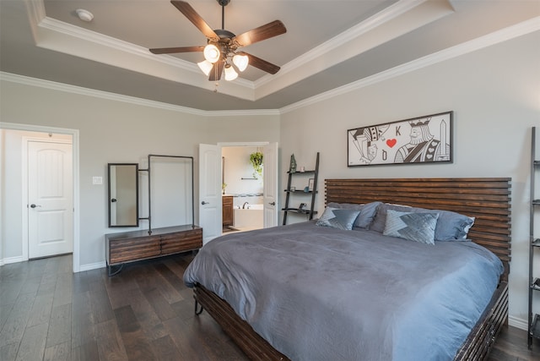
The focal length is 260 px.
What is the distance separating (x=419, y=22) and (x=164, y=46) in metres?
2.85

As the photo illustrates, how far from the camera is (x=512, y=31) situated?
2.40m

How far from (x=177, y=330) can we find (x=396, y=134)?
3.28 meters

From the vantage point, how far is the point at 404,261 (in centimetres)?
180

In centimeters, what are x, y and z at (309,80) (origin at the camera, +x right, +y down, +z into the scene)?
(56, -142, 364)

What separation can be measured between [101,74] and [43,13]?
851mm

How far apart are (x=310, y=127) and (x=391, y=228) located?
241 centimetres

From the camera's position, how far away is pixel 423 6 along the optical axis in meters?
2.32

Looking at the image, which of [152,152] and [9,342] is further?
[152,152]

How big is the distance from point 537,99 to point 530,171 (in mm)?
649

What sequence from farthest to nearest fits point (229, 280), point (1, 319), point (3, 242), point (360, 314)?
point (3, 242) > point (1, 319) > point (229, 280) > point (360, 314)

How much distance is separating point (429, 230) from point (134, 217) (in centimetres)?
417

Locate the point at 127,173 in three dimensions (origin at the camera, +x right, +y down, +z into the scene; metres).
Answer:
(-2.33, -0.11, 4.19)

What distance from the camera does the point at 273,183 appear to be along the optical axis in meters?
4.85

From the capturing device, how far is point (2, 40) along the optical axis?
260cm

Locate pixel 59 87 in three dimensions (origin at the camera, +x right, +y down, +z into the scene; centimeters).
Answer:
(-306, -135, 371)

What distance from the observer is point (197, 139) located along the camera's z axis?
200 inches

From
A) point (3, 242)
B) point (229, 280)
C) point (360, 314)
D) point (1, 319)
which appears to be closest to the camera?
point (360, 314)

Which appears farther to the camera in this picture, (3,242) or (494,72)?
(3,242)

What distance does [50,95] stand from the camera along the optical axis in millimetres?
3668

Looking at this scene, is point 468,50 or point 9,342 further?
point 468,50

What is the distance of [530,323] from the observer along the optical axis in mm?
2125

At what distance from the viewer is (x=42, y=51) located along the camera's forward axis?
2789mm
